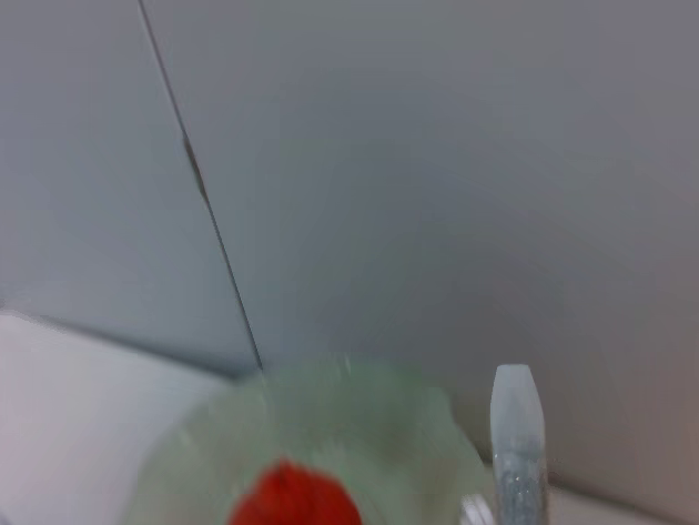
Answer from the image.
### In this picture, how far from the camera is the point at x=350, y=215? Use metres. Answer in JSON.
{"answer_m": 0.439}

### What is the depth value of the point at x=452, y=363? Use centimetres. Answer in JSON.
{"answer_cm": 45.6}

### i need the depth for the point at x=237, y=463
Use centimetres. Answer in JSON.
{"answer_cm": 47.0}

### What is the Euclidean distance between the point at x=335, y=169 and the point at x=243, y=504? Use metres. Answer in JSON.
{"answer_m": 0.207}

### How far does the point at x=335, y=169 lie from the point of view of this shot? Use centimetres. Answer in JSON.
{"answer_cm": 42.5}

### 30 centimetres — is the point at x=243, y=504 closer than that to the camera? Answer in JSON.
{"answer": false}

